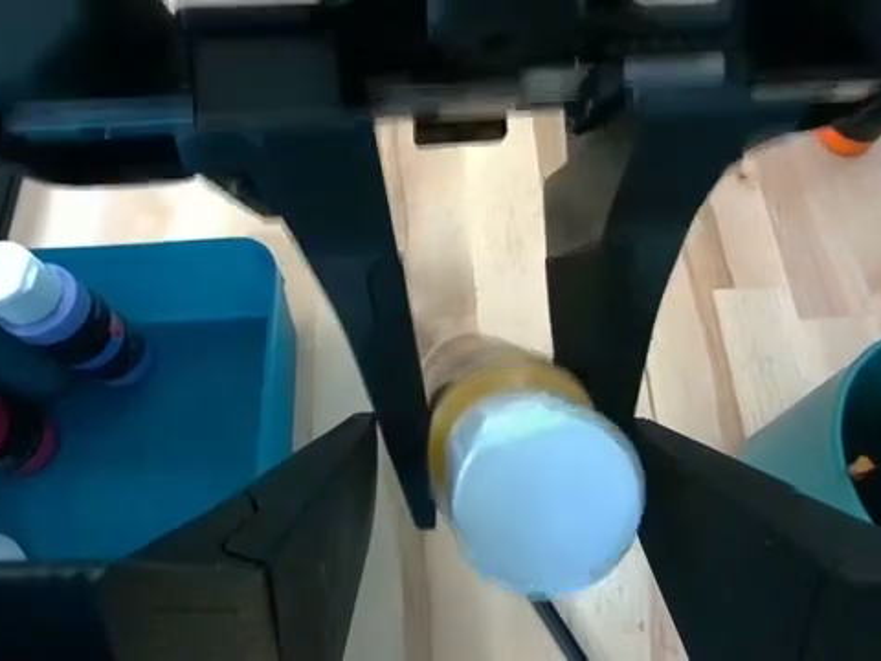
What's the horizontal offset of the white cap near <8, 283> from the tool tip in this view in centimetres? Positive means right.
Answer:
-17.7
